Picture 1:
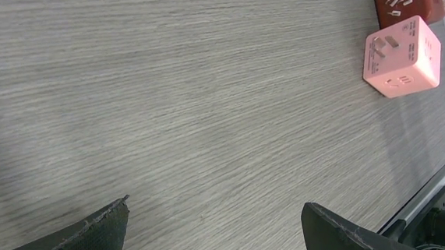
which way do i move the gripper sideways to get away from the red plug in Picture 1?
left
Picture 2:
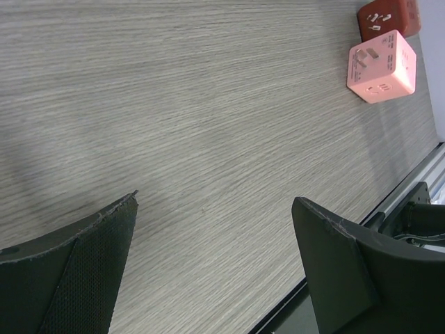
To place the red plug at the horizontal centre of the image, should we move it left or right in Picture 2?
left
